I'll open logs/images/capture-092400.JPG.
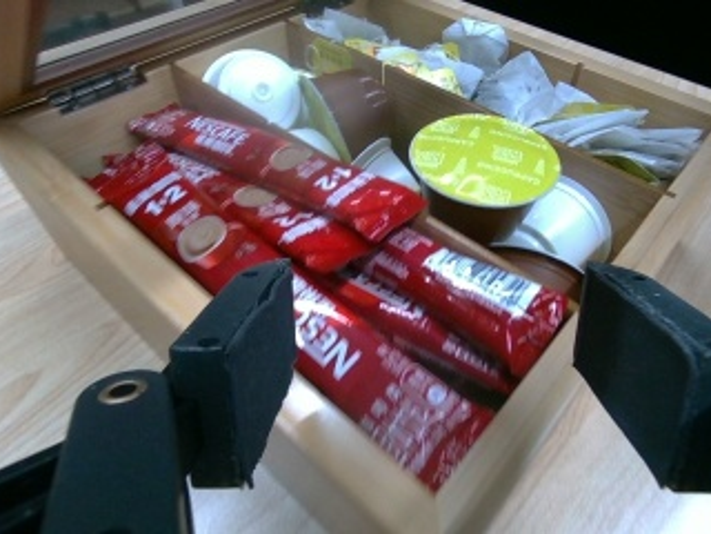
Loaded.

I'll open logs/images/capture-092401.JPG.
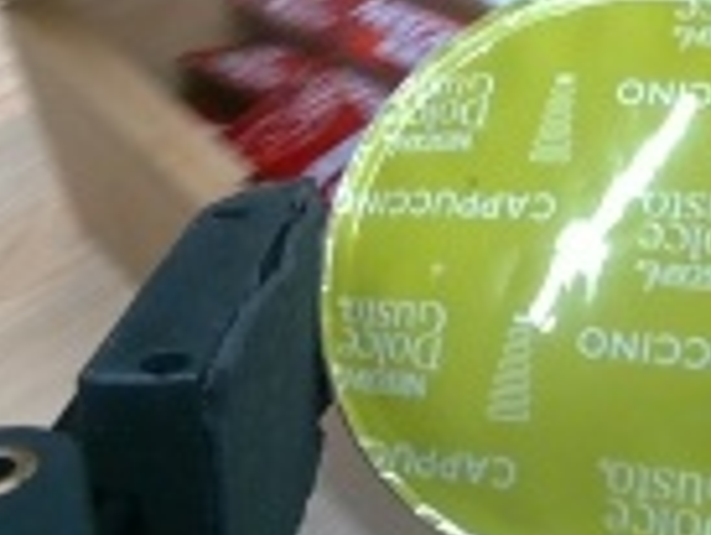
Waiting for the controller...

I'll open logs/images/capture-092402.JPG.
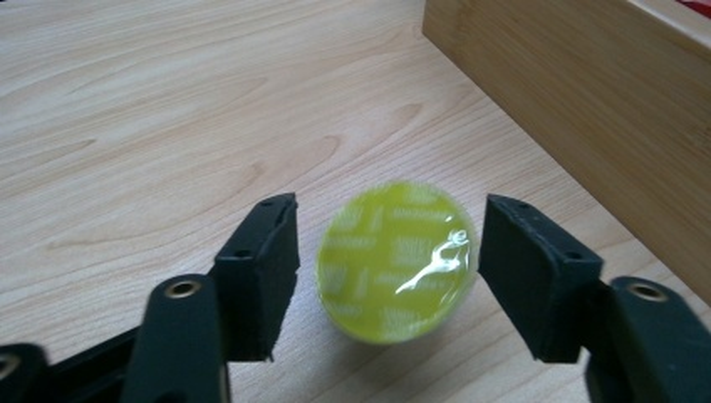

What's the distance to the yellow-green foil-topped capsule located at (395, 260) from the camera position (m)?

about 0.098 metres

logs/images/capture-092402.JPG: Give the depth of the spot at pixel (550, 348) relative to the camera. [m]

about 0.074 metres

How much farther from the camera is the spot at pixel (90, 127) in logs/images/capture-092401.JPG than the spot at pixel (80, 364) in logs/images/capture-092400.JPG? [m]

0.032 metres

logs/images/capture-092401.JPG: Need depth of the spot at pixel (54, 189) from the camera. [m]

about 0.317 metres

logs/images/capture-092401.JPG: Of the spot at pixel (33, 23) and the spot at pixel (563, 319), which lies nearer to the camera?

the spot at pixel (563, 319)

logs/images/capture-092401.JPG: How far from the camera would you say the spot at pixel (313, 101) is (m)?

about 0.226 metres

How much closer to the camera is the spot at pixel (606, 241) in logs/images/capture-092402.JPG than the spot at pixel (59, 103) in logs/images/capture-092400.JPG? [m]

0.047 metres

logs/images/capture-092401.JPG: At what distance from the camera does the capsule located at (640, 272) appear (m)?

about 0.080 metres

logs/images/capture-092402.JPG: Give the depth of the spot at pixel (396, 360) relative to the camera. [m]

about 0.134 metres

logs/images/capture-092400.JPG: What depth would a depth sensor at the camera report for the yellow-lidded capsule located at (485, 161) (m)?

about 0.164 metres

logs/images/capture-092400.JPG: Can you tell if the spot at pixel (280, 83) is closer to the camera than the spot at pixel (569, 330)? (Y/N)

N

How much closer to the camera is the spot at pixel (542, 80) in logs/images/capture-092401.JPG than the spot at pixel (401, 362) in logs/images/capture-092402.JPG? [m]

0.048 metres

